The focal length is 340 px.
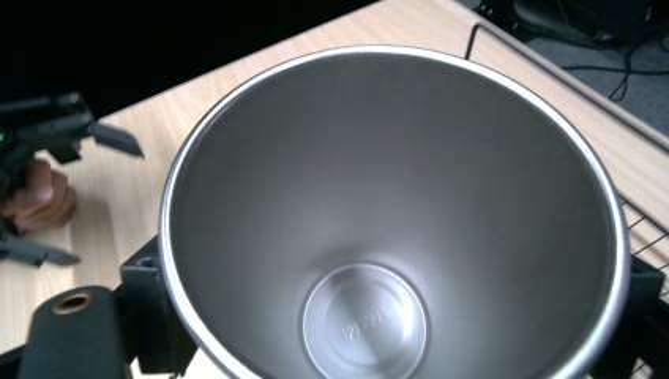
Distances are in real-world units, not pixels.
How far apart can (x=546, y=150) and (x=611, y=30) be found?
1612 mm

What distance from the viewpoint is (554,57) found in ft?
4.221

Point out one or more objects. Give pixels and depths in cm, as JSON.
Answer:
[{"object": "cup", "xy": [395, 196], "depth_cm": 10.6}]

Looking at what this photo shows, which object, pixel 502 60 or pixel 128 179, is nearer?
pixel 128 179

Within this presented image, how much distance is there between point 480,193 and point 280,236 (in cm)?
5.4

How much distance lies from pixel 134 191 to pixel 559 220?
1.229 ft

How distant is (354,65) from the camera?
0.076 meters

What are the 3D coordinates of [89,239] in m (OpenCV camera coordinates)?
(-0.231, 0.047, 0.321)

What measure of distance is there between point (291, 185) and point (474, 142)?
47 mm

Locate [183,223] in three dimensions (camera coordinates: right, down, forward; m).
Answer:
(-0.027, 0.006, 0.061)

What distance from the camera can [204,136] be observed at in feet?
0.219

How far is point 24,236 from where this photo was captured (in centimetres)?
32.9

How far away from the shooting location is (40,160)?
11.08 inches

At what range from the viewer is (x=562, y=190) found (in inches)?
2.35

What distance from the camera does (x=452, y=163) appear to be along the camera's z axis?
0.083m

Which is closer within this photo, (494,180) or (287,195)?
(494,180)

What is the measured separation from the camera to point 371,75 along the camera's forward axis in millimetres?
77

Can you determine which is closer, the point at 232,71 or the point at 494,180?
the point at 494,180
